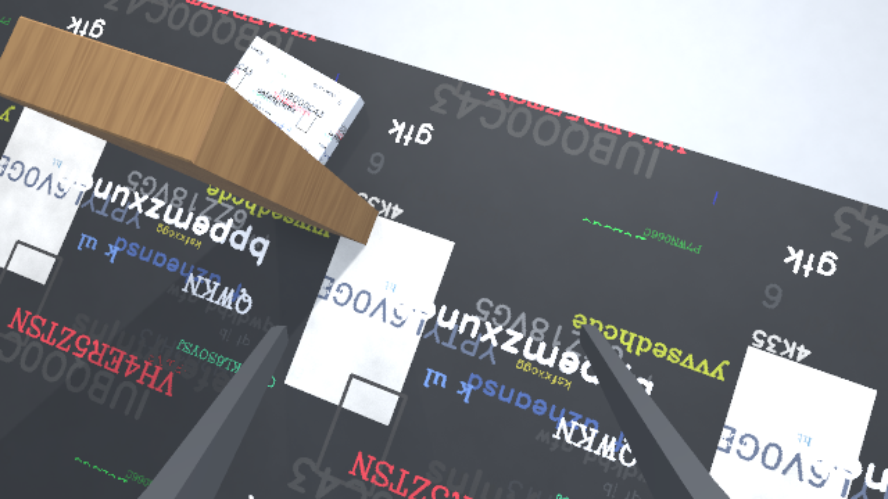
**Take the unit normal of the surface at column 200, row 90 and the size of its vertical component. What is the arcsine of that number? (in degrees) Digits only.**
90

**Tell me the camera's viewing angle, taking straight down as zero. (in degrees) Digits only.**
8

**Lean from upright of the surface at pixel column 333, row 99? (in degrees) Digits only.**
90

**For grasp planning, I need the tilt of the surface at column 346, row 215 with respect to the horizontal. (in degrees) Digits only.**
90

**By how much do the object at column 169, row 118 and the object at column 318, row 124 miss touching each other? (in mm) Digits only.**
21

